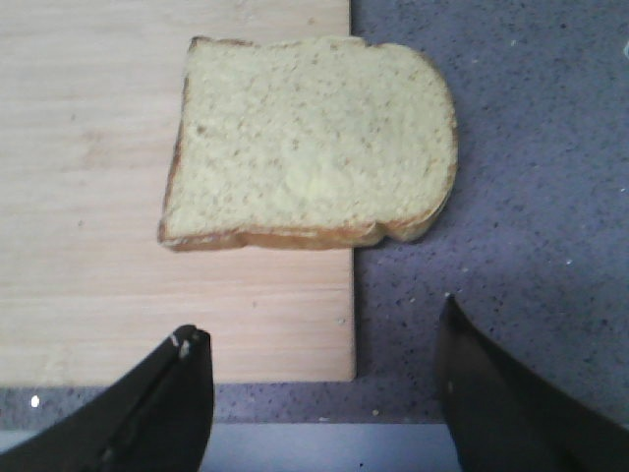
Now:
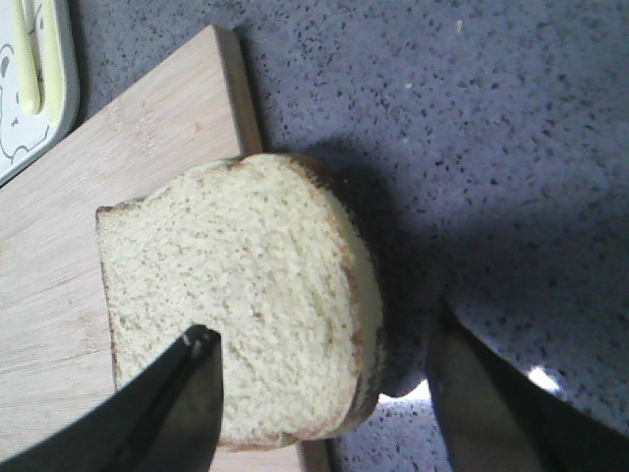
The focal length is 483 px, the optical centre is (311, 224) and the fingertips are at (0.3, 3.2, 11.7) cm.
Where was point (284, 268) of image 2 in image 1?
[400, 119]
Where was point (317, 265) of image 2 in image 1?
[429, 121]
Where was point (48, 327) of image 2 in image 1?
[19, 137]
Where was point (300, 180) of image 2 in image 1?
[429, 68]
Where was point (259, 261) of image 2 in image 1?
[379, 109]
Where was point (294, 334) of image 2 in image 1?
[398, 161]
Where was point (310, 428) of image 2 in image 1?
[401, 220]
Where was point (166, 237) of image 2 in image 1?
[282, 75]
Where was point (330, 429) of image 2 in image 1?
[418, 221]
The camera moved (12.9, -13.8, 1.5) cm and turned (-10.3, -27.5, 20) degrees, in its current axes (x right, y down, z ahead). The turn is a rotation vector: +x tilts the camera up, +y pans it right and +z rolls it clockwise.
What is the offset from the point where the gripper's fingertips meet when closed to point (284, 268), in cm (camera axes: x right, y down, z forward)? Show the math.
Match in image 1: (400, 119)
Lens distortion: small
Corrected for the turn = (400, 119) rotated by (10.3, 27.5, -20) degrees = (622, -94)
Shift in y = -94 - 268 = -362 px
Pixels from centre = -94 - 224 = -318 px
Depth = (focal length * move down - pixels from centre * move ahead) / shift = (483 * (-13.8) - (-318) * 1.5) / (-362) = (-6665.4 - (-477)) / (-362) = -6188.4 / (-362) = 17.1 cm
Right of the camera = (x - centre x) * depth / focal length = (284 - 311) * 17.1 / 483 = -1.0 cm
Down from the camera = (y - centre y) * depth / focal length = (268 - 224) * 17.1 / 483 = 1.6 cm
From the fingertips = (right, down, depth) - fingertips = (-1.0, 1.6, 17.1) - (0.3, 3.2, 11.7) = (-1.3, -1.6, 5.4) cm
Is that point where the fingertips would close? no
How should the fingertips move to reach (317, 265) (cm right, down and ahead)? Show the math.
Match in image 1: (429, 121)
Lens distortion: small
Corrected for the turn = (429, 121) rotated by (10.3, 27.5, -20) degrees = (667, -115)
Shift in y = -115 - 265 = -380 px
Pixels from centre = -115 - 224 = -339 px
Depth = (focal length * move down - pixels from centre * move ahead) / shift = (483 * (-13.8) - (-339) * 1.5) / (-380) = (-6665.4 - (-508.5)) / (-380) = -6156.9 / (-380) = 16.2 cm
Right of the camera = (x - centre x) * depth / focal length = (317 - 311) * 16.2 / 483 = 0.2 cm
Down from the camera = (y - centre y) * depth / focal length = (265 - 224) * 16.2 / 483 = 1.4 cm
From the fingertips = (right, down, depth) - fingertips = (0.2, 1.4, 16.2) - (0.3, 3.2, 11.7) = (-0.1, -1.8, 4.5) cm
Is that point where the fingertips would close? no
